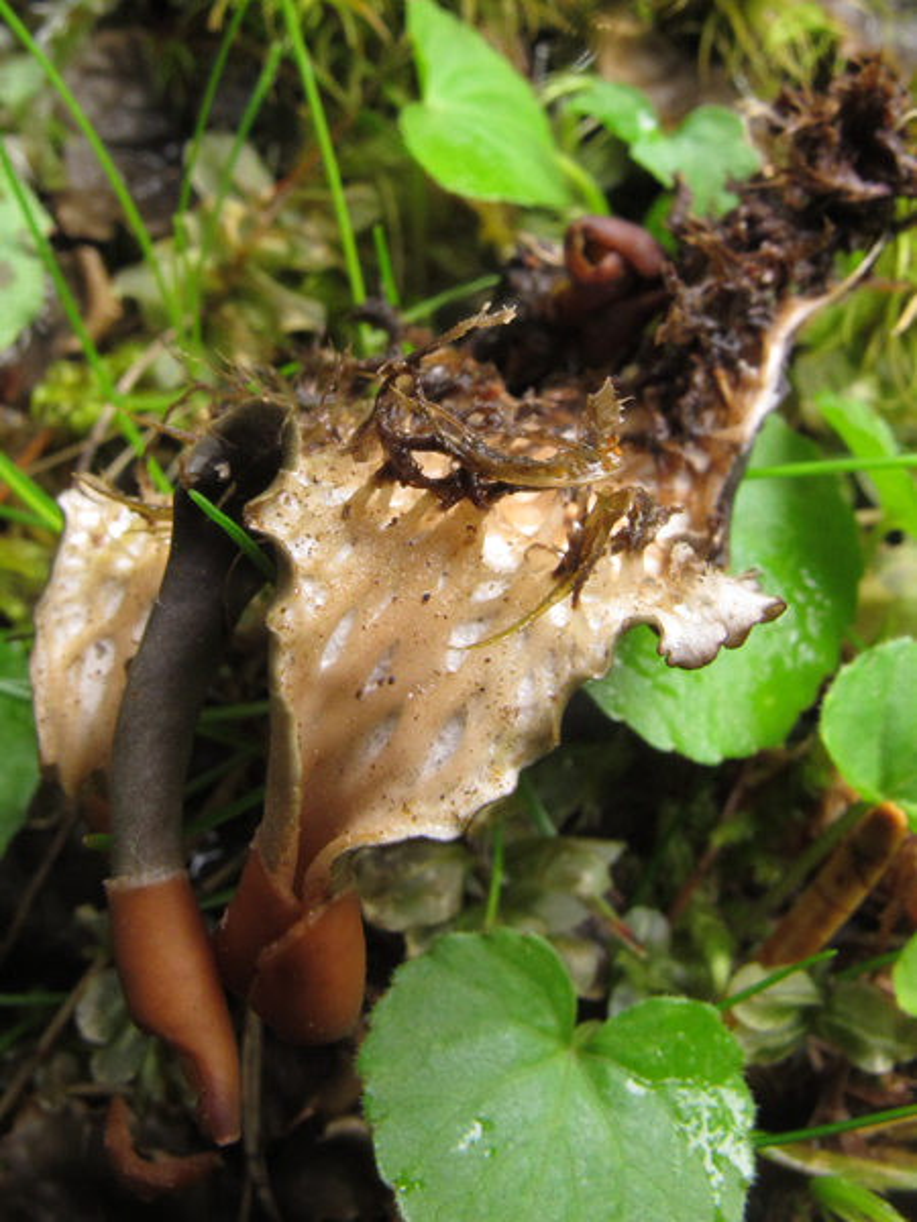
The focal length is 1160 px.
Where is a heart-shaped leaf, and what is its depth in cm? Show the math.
Position in the image: (777, 652)
Edges: (683, 754), (834, 481)
Apparent span = sqrt((834 - 683)^2 + (754 - 481)^2) = 312 px
True span ≈ 2.4 cm
Distance from the camera = focal length * true span / apparent span = 1160 * 2.4 / 312 = 8.9 cm
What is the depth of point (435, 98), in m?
0.105
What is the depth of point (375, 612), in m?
0.066
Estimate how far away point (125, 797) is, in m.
0.071
